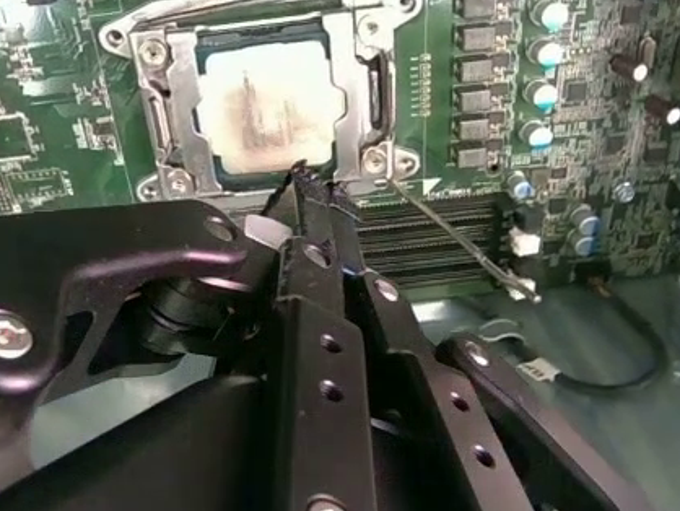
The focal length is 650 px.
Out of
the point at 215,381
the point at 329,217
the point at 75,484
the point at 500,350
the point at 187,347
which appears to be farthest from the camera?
the point at 500,350

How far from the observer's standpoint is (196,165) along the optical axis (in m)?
0.220

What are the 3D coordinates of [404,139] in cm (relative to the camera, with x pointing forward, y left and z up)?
(23.1, -2.2, 4.1)

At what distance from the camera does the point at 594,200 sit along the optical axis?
10.06 inches

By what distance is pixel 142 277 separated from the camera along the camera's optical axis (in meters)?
0.094

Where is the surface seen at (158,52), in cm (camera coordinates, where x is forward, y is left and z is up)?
(19.8, 5.7, 6.4)

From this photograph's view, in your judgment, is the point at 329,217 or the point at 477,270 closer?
the point at 329,217

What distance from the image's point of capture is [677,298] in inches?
10.16

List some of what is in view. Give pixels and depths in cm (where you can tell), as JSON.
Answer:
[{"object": "silvery cpu cover", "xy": [163, 104], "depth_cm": 20.8}, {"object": "thin wire locking lever", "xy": [477, 253]}]

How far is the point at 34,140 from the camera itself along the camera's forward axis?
214 millimetres

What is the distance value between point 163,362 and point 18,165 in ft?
0.493

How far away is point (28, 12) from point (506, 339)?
0.204m

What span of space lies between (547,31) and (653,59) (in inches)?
1.53

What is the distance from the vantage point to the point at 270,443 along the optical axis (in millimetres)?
72

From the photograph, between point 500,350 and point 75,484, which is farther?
point 500,350

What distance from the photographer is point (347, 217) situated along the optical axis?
15.4 cm

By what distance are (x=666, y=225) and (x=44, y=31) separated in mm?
238

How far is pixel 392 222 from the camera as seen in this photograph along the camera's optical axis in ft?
0.809
